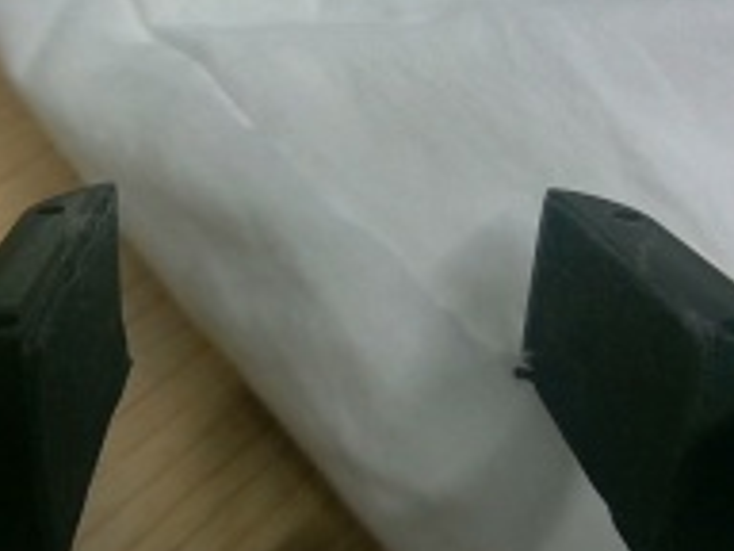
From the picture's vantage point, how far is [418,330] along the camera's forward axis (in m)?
0.125

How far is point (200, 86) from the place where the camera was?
14.6cm

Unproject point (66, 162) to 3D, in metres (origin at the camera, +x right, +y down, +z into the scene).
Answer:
(-0.054, -0.020, 0.144)

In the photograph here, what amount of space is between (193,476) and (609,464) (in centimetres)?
6.9

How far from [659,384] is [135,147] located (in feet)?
0.294

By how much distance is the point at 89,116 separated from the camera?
13.8 cm

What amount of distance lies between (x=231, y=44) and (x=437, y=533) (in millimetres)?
97

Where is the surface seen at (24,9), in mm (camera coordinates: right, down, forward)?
(-66, -51, 150)

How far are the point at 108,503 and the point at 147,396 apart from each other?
0.018 meters

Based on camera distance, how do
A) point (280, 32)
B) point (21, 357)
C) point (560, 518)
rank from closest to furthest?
point (21, 357) → point (560, 518) → point (280, 32)

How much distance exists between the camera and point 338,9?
0.547ft

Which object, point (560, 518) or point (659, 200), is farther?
point (659, 200)

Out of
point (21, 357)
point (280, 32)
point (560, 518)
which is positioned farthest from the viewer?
point (280, 32)

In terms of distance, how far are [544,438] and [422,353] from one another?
20 mm

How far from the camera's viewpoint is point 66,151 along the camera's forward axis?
0.457 ft

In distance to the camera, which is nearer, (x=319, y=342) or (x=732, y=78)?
(x=319, y=342)

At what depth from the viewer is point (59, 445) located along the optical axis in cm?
7.7

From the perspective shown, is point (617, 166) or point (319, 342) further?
point (617, 166)

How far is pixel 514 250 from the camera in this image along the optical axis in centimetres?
14.4

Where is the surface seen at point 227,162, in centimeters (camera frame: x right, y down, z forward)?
(-2.3, -1.9, 13.5)

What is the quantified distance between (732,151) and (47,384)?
0.147 m

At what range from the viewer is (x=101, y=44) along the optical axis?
0.150m

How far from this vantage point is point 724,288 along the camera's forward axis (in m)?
0.085
